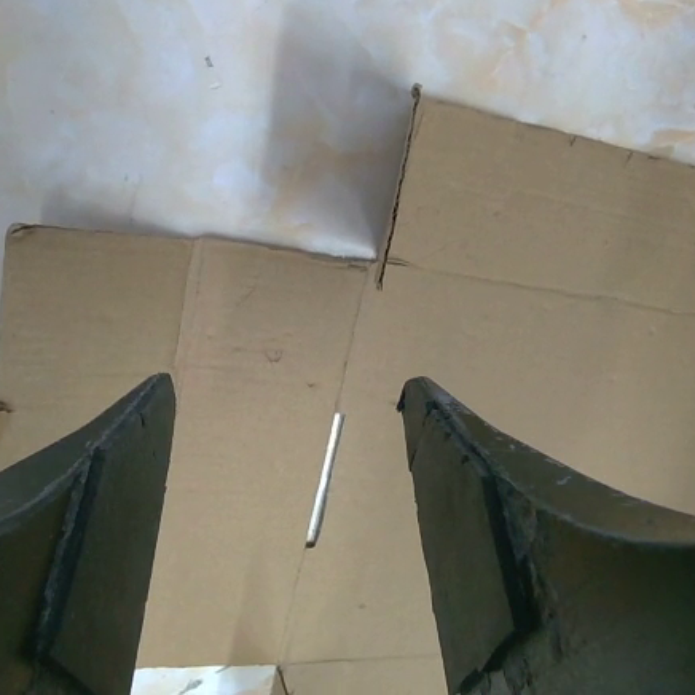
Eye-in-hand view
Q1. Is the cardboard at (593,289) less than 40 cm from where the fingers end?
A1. yep

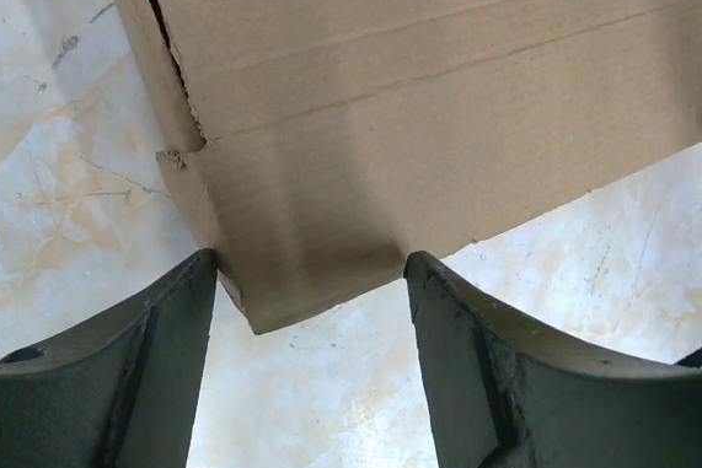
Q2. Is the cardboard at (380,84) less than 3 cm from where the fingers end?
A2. nope

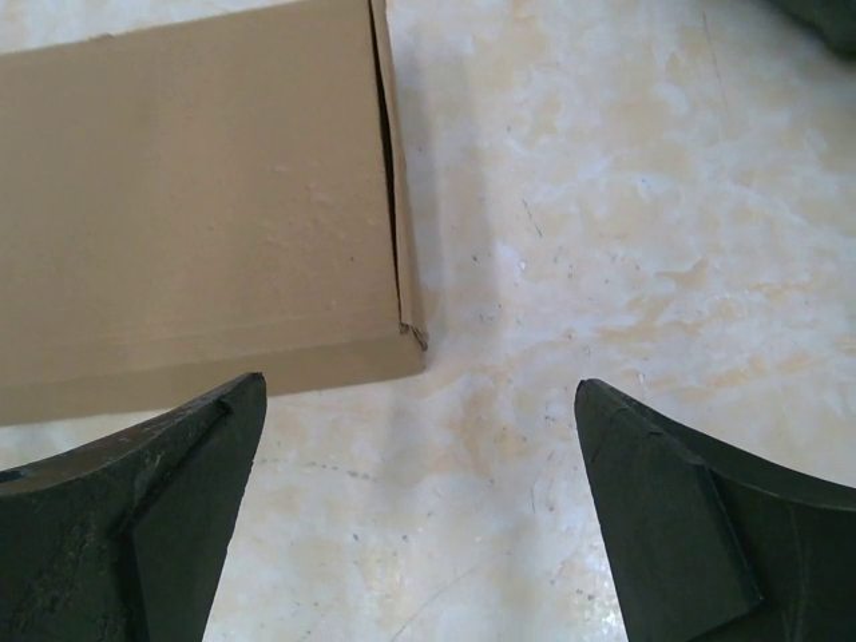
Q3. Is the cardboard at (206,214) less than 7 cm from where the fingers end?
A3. nope

